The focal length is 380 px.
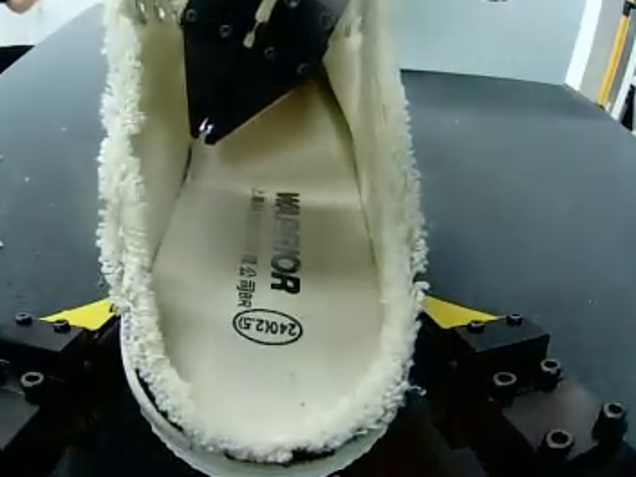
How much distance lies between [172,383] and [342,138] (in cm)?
10.7

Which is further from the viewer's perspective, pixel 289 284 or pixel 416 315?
pixel 289 284

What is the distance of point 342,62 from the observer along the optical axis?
0.122m

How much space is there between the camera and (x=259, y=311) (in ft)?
0.323

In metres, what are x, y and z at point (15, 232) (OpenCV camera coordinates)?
(-0.132, 0.004, 0.130)

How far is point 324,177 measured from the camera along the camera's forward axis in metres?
0.144

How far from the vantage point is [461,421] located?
0.249ft

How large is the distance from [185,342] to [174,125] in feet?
0.219

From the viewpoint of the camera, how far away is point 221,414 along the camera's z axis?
71mm

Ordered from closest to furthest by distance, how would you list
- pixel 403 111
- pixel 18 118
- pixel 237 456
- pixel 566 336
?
pixel 237 456
pixel 403 111
pixel 566 336
pixel 18 118

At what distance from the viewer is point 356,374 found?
0.276 ft

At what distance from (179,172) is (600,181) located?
284 millimetres

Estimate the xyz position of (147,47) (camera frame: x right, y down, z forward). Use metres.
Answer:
(-0.047, -0.052, 0.089)

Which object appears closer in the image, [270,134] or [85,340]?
[85,340]

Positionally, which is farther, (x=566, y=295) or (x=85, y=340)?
(x=566, y=295)

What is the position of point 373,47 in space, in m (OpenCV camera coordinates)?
(0.017, -0.054, 0.099)

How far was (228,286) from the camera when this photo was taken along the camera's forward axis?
0.104 meters

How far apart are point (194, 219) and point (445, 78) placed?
30.4 cm

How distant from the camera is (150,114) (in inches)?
3.65

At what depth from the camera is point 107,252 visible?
3.12 inches

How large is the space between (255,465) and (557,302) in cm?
14.3

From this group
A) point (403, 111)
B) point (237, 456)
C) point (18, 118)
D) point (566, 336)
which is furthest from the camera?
point (18, 118)

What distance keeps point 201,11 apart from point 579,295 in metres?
0.193
